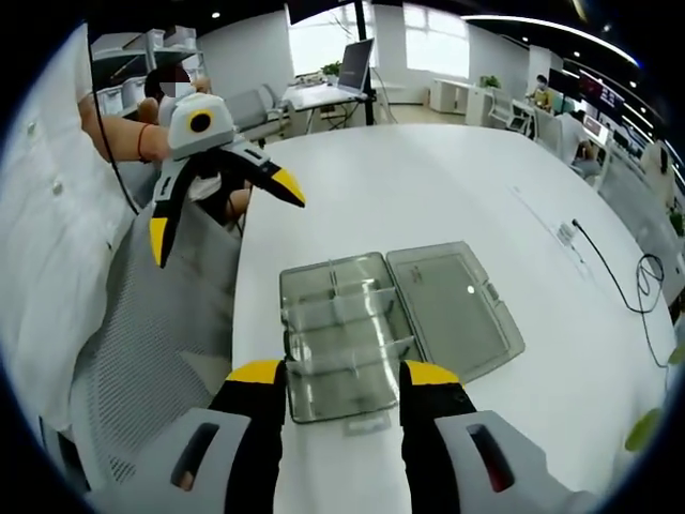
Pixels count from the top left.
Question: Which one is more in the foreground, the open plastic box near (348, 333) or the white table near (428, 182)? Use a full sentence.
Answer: Between the open plastic box near (348, 333) and the white table near (428, 182), the one that comes first in depth is the open plastic box.

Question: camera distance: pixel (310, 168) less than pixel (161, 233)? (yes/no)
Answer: no

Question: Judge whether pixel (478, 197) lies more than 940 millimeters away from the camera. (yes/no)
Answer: no

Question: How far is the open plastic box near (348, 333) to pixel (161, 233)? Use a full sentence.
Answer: A string stretched from the open plastic box near (348, 333) to pixel (161, 233) would measure 219 millimeters.

